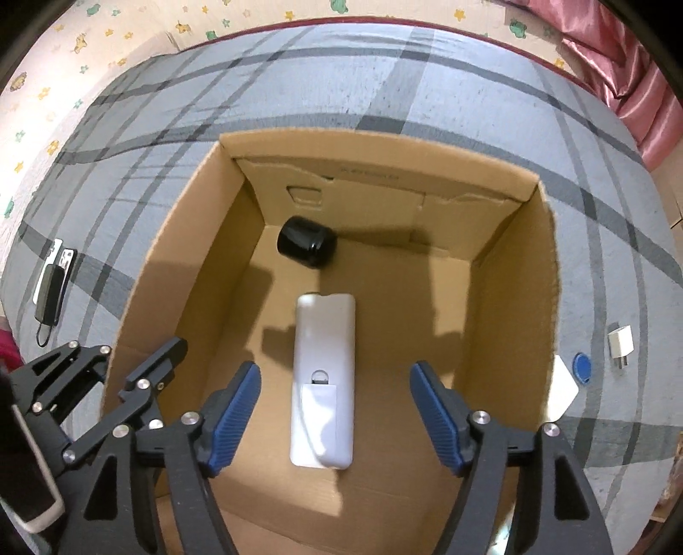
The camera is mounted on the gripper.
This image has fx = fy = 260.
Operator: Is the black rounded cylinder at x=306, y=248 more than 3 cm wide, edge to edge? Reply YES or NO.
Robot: YES
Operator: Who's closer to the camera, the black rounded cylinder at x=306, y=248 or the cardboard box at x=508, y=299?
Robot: the cardboard box
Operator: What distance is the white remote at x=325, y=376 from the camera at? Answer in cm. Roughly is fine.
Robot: about 18 cm
